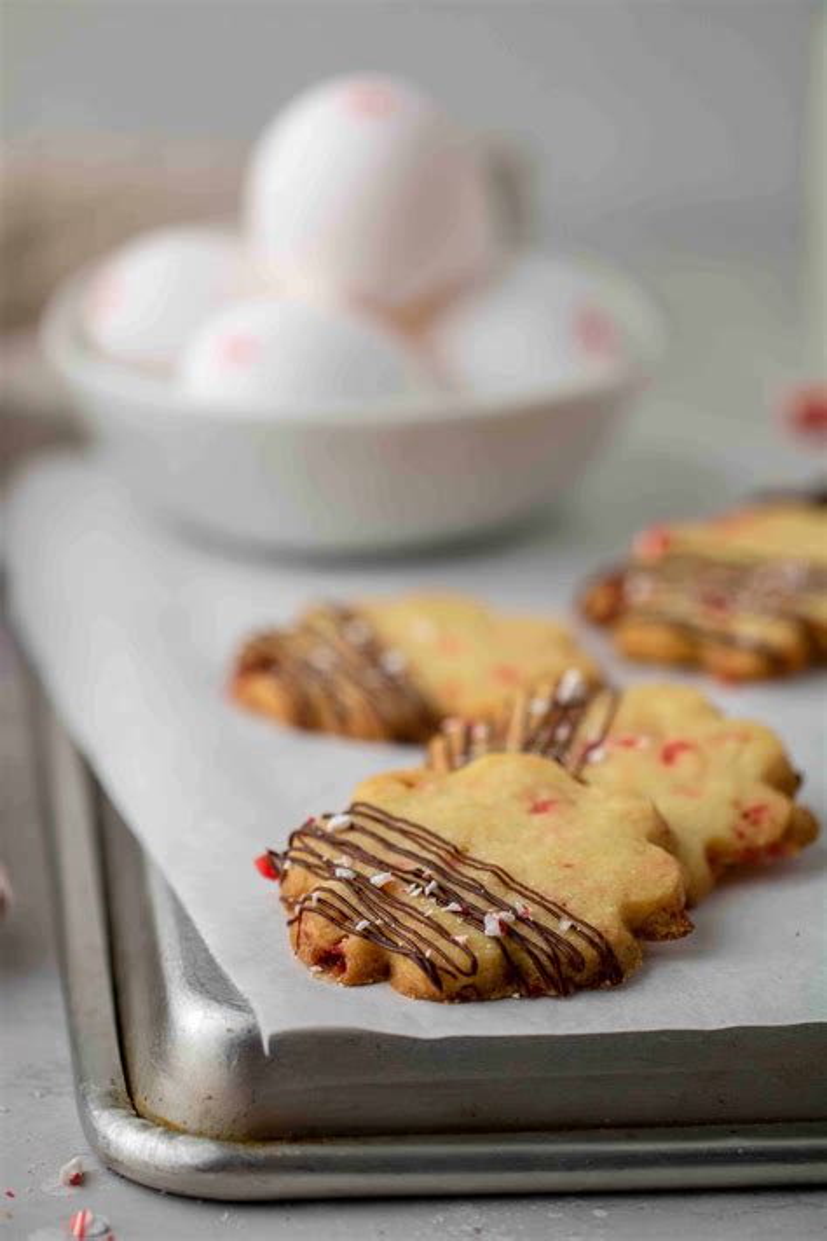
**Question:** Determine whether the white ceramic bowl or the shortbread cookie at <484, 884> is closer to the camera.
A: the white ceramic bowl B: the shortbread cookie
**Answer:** B

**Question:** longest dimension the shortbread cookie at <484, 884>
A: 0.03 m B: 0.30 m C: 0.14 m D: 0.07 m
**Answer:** D

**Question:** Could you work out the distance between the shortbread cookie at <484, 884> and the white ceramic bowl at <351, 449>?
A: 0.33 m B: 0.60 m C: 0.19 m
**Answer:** C

